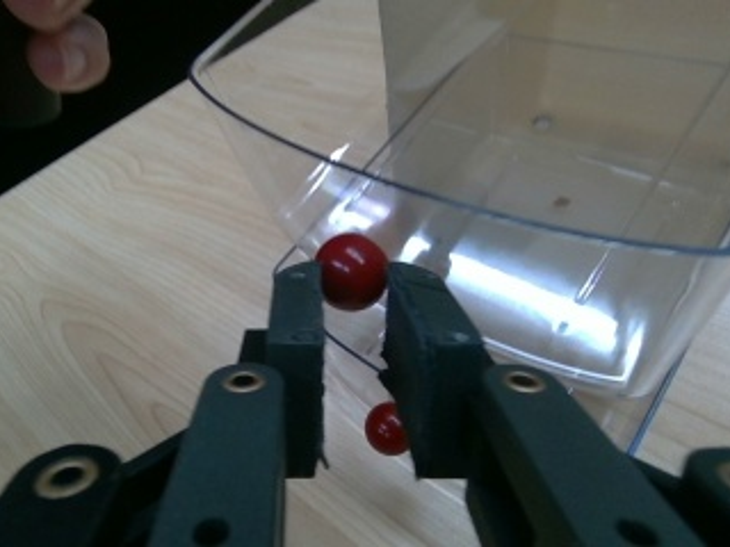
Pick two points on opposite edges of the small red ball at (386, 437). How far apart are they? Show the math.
Real size ≈ 1.5 cm
Edge pixels: (376, 408), (393, 455)
Size in the image = √((393 - 376)² + (455 - 408)²) = 50 px
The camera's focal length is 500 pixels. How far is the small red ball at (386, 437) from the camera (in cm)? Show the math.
Depth = focal length × real size / size in the image = 500 × 1.5 / 50 = 15.0 cm
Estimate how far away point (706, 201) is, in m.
0.259
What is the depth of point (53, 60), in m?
0.122
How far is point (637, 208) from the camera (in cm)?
26.5
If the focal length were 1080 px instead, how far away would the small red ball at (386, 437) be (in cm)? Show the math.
Depth = focal length × real size / size in the image = 1080 × 1.5 / 50 = 32.4 cm
